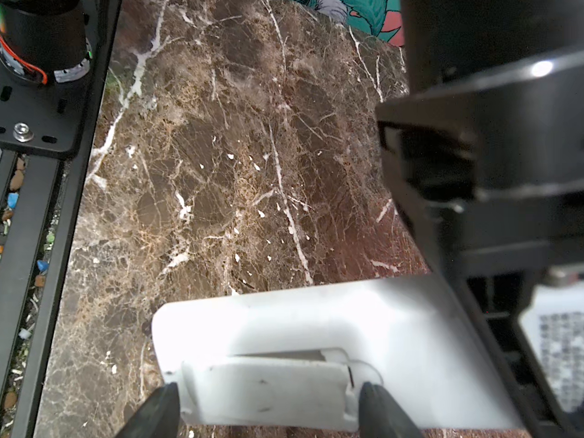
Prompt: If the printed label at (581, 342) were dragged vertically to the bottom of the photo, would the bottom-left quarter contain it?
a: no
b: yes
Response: a

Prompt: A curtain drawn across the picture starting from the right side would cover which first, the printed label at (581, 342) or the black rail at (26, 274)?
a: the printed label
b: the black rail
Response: a

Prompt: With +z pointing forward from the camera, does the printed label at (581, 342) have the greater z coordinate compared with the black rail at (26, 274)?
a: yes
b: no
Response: b

